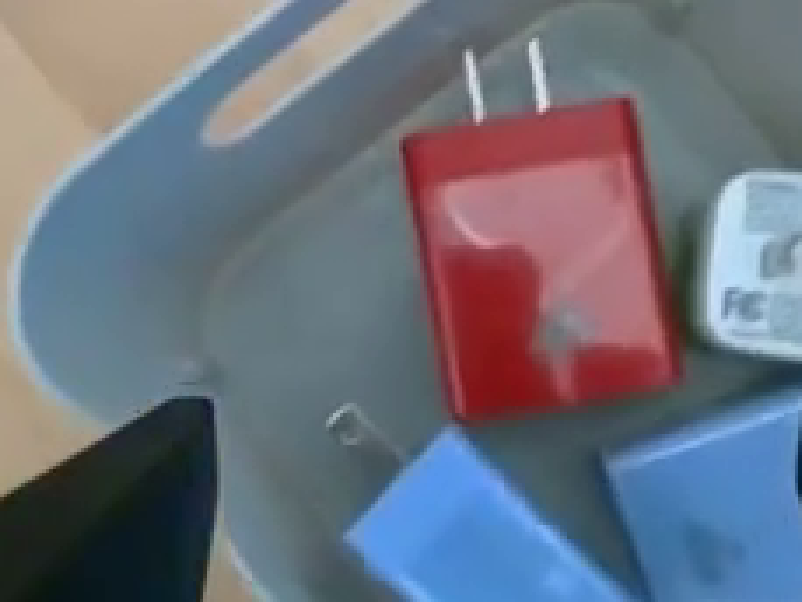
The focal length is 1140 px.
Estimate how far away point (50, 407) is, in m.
0.245
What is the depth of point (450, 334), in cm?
21.2
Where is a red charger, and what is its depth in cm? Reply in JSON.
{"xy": [534, 267], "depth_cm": 21.2}
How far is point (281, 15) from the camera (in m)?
0.170
